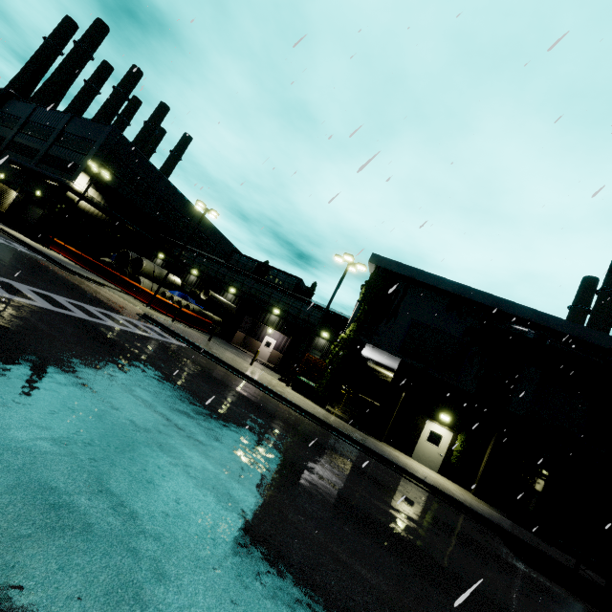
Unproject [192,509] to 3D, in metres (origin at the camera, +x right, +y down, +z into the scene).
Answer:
(-1.58, 2.84, 4.27)

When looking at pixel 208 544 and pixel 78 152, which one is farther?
pixel 78 152

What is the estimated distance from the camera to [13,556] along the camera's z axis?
8.42ft

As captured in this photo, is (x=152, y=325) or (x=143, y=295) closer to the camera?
(x=152, y=325)

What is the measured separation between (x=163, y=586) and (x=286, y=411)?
443 inches

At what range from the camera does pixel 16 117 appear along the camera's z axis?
40.4m

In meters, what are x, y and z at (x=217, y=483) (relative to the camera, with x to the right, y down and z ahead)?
(-1.51, 3.04, 5.24)

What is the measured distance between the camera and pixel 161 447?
5.45 m

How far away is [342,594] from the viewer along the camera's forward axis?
163 inches

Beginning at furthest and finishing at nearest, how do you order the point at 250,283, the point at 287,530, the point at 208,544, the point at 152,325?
1. the point at 250,283
2. the point at 152,325
3. the point at 287,530
4. the point at 208,544

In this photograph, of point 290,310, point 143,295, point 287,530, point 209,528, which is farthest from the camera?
point 290,310

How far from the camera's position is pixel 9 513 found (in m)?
2.89

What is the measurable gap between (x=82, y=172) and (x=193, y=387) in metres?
35.0

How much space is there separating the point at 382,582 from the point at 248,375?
41.3 feet

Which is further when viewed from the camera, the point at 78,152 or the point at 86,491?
the point at 78,152

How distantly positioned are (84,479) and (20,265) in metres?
17.3

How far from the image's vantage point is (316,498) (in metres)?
6.67

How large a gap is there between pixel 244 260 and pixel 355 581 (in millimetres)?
37434

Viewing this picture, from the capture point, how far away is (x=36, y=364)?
607 cm

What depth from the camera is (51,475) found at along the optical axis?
11.8ft

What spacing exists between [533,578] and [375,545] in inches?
270

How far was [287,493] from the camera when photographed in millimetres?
6176

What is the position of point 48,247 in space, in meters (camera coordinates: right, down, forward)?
(-26.40, -6.02, 31.34)
